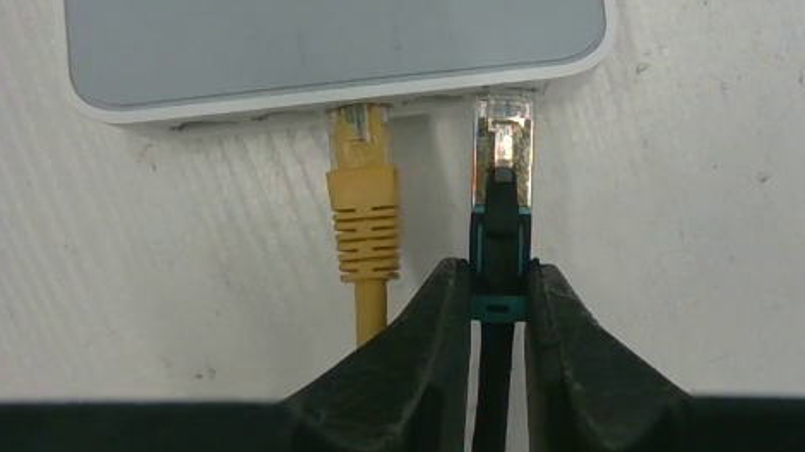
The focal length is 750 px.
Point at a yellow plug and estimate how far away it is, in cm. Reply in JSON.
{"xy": [363, 172], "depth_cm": 14.4}
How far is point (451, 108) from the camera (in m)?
0.172
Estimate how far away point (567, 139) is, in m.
0.174
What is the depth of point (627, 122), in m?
0.175
